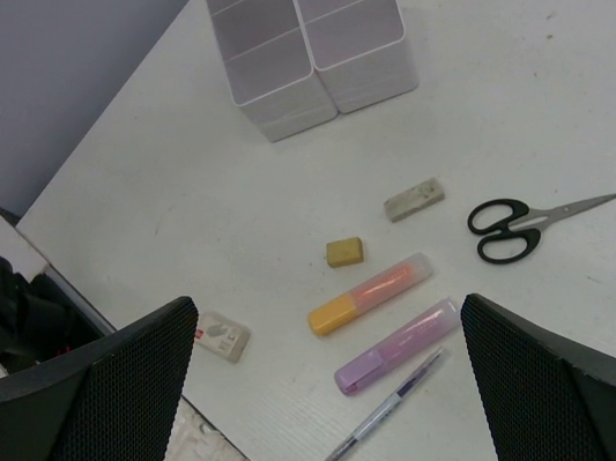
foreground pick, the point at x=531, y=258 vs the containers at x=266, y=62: the point at x=531, y=258
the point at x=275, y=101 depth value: 479 millimeters
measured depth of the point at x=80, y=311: 546 millimeters
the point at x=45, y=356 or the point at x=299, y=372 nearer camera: the point at x=299, y=372
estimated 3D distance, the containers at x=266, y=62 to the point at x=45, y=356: 403 millimeters
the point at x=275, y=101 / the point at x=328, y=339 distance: 249 millimeters
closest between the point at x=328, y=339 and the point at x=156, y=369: the point at x=156, y=369
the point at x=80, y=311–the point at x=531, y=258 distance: 492 millimeters
